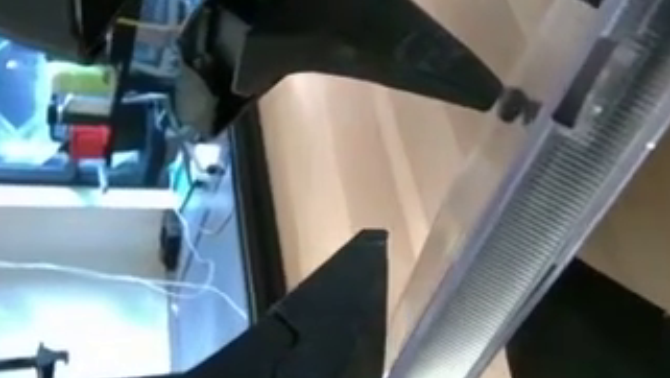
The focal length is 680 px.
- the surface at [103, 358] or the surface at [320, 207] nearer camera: The surface at [320, 207].
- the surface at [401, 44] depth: 20 centimetres.
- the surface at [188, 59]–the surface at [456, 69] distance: 9 centimetres.
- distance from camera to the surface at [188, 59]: 22 centimetres.
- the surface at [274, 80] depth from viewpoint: 22 centimetres.
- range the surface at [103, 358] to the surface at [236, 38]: 452 centimetres.
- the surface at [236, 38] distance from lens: 21 centimetres.
